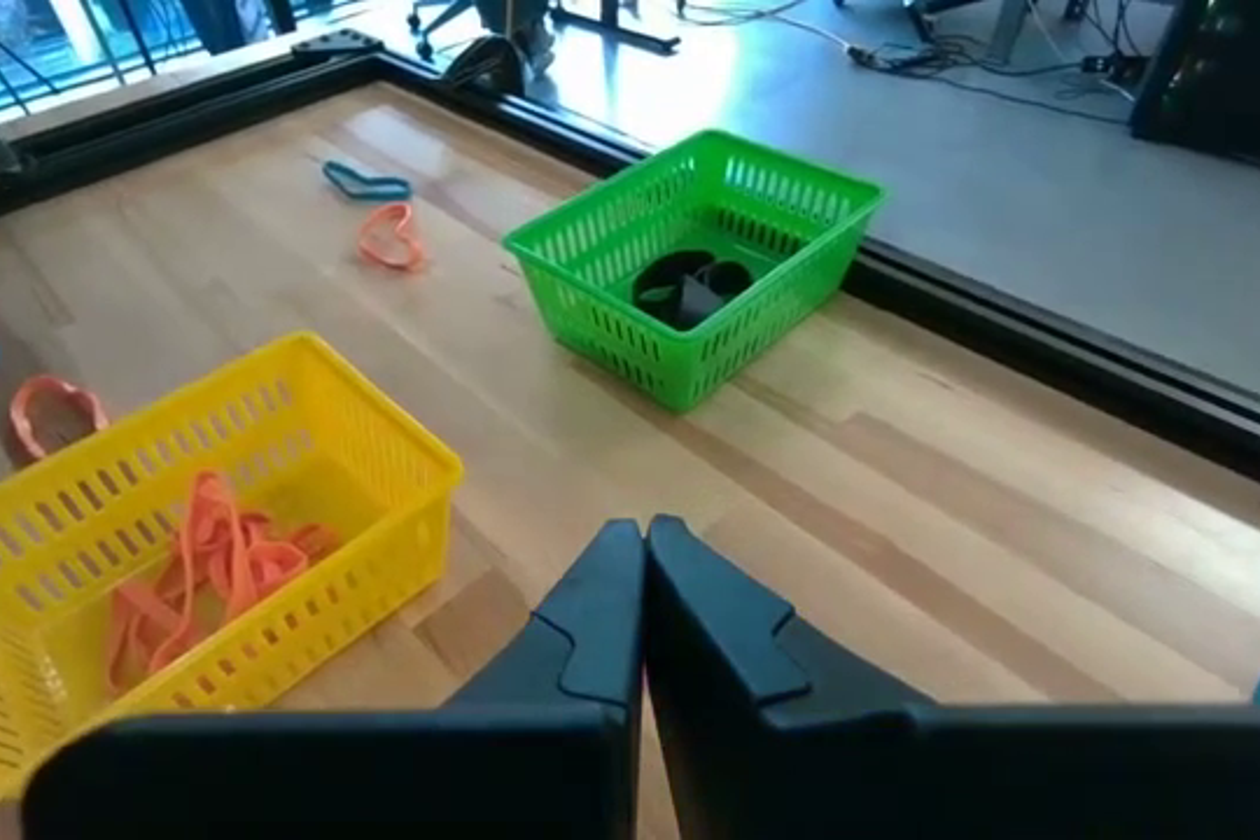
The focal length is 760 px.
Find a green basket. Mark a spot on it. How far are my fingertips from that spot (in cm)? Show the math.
Where the fingertips would meet: pixel (648, 548), depth ≈ 10.9 cm
Green basket: pixel (731, 199), depth ≈ 41.7 cm
Forward = object depth − fingertip depth = 41.7 − 10.9 = 30.8 cm
Right of the fingertips ≈ 7.6 cm
Down from the fingertips ≈ -14.0 cm
Straight-line distance = √(forward² + right² + down²) = √(30.8² + 7.6² + (-14.0)²) = 34.7 cm
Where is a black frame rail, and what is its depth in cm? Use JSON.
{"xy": [1233, 428], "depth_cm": 29.2}
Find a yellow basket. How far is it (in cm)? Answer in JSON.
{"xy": [10, 570], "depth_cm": 26.0}
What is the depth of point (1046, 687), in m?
0.240
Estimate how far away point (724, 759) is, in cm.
6.6
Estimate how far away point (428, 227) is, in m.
0.468
